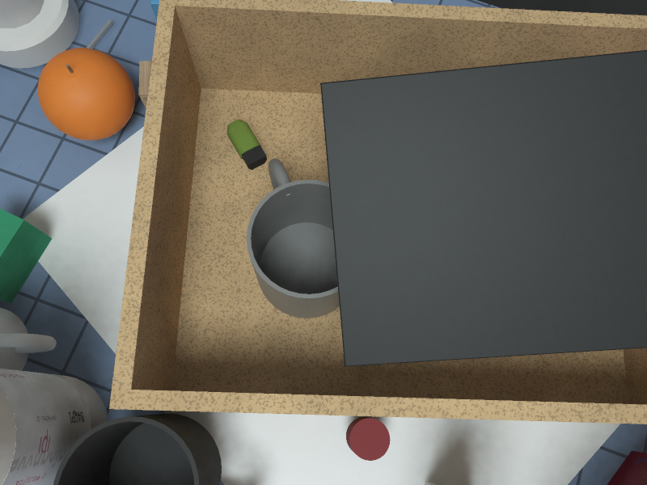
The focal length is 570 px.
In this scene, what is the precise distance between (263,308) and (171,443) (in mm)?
128

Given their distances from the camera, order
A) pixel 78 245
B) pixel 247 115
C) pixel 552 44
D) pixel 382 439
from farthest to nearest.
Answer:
pixel 247 115, pixel 78 245, pixel 552 44, pixel 382 439

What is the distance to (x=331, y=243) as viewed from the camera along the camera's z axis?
499 millimetres

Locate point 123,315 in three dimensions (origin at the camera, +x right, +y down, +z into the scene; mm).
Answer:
(-127, 46, 364)

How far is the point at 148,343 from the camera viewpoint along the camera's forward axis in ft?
1.27

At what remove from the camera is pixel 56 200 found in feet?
1.66

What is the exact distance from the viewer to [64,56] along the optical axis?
1.539 ft

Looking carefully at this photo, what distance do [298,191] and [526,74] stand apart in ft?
0.58

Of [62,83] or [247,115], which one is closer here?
[62,83]

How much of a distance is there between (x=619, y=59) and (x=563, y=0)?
21.94 inches

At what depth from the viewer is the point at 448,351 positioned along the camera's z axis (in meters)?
0.35

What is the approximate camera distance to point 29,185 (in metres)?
0.51

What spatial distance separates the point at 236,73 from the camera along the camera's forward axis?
512 millimetres

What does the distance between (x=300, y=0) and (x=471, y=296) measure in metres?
0.25

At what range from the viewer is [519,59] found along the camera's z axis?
480mm

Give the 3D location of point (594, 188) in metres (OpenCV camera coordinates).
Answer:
(0.159, -0.032, 0.338)

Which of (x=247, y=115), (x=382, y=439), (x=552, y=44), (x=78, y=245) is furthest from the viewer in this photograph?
(x=247, y=115)

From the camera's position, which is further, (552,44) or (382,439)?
(552,44)

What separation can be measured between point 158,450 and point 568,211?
34.8 cm

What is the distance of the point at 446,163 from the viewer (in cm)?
34.2

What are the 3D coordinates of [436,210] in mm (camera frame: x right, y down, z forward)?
(68, -19, 345)

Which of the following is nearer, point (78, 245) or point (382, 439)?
point (382, 439)

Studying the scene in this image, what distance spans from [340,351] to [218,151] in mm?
210
